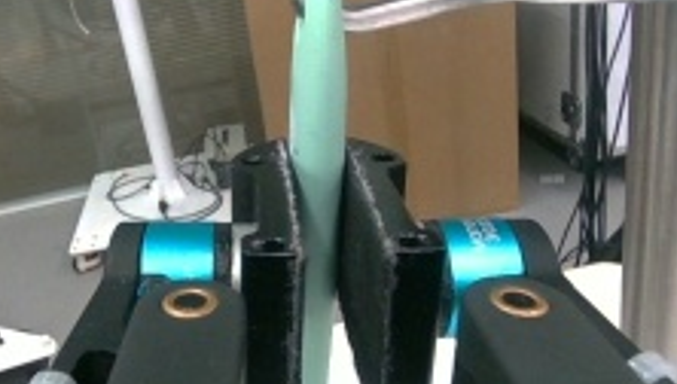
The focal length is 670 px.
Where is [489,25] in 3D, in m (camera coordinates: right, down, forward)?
(0.410, -0.463, 1.903)

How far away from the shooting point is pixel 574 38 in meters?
2.076

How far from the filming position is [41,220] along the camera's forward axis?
2.420 metres

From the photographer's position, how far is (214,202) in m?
2.189

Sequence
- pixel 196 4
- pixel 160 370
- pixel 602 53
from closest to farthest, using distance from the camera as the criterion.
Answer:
1. pixel 160 370
2. pixel 602 53
3. pixel 196 4

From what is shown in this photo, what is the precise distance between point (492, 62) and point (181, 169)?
1154mm

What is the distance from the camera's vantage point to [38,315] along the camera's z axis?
1839 mm

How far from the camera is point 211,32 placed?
7.909ft

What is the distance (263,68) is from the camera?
184.2cm

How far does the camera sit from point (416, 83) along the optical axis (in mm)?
1918

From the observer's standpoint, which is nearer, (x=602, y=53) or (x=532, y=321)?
(x=532, y=321)

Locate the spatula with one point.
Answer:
(315, 50)

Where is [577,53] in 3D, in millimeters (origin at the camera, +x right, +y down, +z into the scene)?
(705, -418, 2091)

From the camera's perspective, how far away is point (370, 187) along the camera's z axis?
0.096m

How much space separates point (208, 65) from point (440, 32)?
96.0cm

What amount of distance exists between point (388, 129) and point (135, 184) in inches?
40.32

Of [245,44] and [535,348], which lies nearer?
[535,348]
